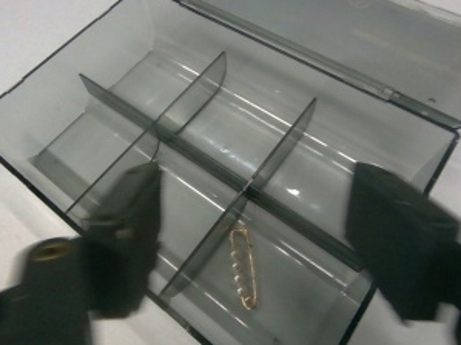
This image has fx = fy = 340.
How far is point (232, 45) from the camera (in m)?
0.191
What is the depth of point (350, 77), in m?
0.154
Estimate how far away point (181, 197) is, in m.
0.177
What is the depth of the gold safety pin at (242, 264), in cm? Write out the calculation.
Real size ≈ 4.1 cm
Edge pixels: (237, 221), (248, 308)
Size in the image = sqrt((248 - 237)^2 + (308 - 221)^2) = 88 px
Distance = focal length * real size / size in the image = 340 * 4.1 / 88 = 15.8 cm
